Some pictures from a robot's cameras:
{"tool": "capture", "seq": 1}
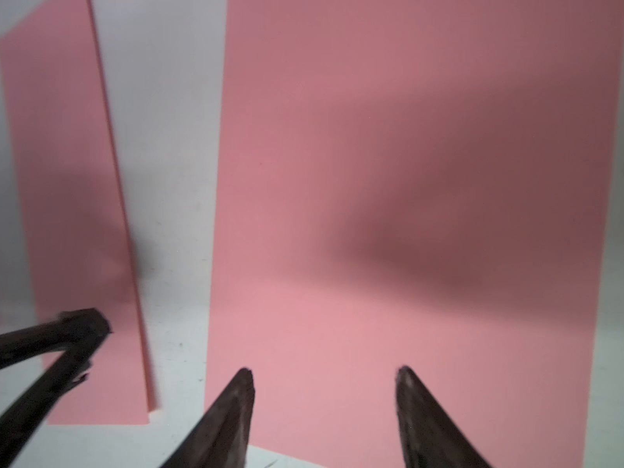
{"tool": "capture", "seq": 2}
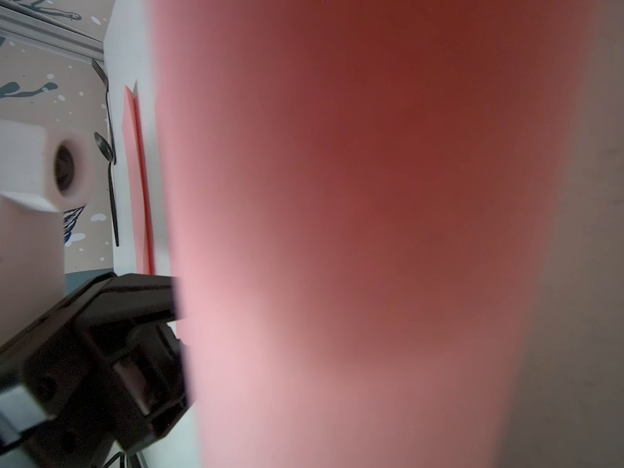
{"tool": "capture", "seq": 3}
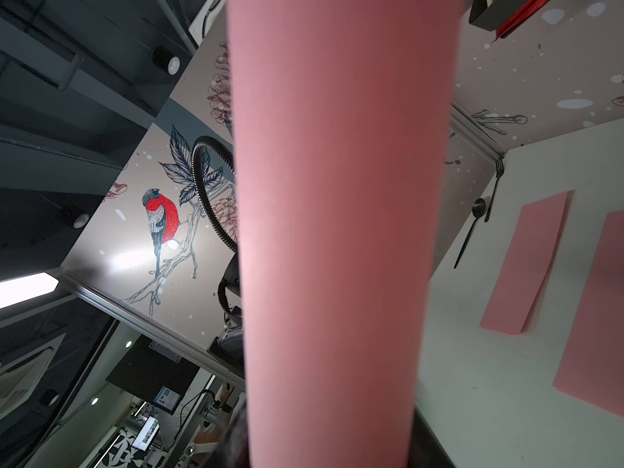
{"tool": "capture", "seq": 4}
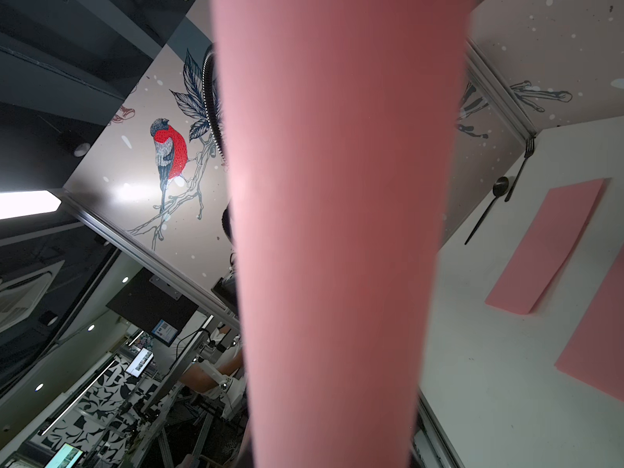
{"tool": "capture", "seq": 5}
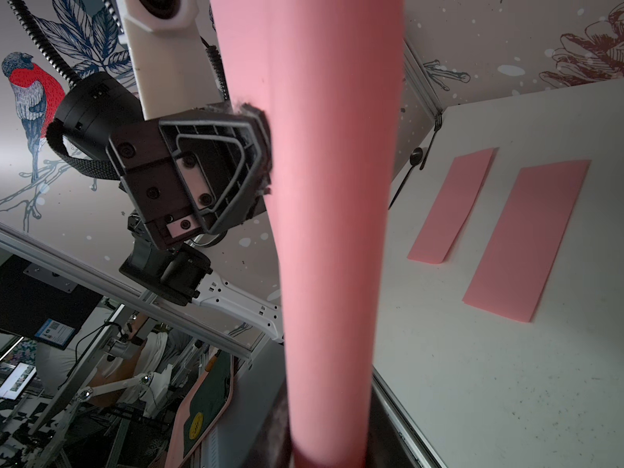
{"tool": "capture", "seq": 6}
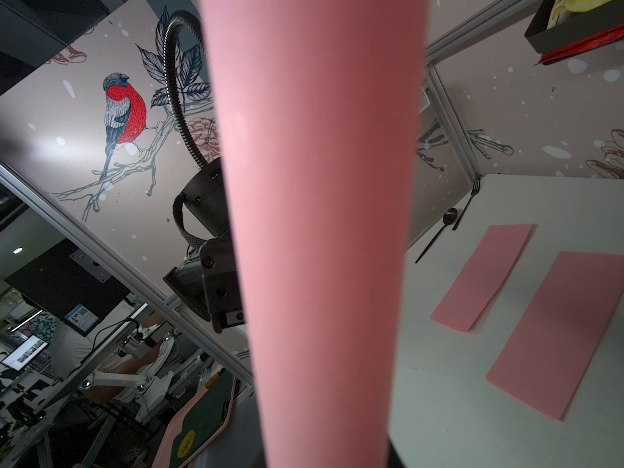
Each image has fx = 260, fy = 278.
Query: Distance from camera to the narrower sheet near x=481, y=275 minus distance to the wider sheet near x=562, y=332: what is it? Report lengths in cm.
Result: 17.8 cm
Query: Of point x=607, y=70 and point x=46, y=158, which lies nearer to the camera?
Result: point x=607, y=70
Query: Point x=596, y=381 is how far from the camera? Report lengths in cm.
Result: 35.6 cm
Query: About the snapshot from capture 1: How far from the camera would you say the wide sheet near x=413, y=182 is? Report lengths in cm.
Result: 14.1 cm
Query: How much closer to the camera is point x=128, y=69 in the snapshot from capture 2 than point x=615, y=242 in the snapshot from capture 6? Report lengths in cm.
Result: 6.1 cm
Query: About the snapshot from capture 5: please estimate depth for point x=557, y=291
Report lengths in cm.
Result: 37.3 cm
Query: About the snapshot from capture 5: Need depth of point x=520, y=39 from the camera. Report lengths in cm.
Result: 58.3 cm
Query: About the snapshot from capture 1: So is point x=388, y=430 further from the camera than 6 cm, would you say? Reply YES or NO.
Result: YES
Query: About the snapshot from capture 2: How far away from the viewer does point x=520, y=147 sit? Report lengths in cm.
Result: 6.9 cm
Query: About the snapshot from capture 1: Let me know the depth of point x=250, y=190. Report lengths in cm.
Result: 16.6 cm
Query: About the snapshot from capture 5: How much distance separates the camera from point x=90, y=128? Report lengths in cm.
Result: 19.3 cm
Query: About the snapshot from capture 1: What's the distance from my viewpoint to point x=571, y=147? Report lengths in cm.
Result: 12.1 cm
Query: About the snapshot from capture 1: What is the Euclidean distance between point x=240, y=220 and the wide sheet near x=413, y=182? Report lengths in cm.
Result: 10.5 cm
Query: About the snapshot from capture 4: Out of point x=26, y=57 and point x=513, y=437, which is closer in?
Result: point x=513, y=437
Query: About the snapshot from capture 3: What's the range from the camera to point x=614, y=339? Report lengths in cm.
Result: 34.5 cm
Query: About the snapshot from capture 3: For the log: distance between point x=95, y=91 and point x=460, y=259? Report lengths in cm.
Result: 291.6 cm
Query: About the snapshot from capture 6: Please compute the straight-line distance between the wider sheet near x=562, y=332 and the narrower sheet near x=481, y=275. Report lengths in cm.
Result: 19.0 cm
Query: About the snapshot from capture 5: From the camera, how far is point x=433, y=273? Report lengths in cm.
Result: 54.7 cm
